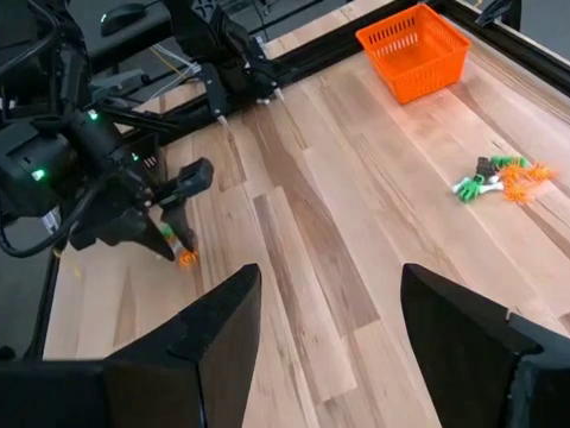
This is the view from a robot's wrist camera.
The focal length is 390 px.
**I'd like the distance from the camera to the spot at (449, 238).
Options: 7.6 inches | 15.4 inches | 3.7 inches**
15.4 inches

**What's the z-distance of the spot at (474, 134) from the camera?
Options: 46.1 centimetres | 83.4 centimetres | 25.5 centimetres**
46.1 centimetres

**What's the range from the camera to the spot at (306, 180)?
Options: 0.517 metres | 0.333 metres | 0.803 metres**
0.517 metres

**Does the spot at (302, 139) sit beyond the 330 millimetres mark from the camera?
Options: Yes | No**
Yes

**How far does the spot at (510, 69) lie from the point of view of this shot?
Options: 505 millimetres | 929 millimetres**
505 millimetres

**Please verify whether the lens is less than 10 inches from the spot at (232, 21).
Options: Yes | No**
No

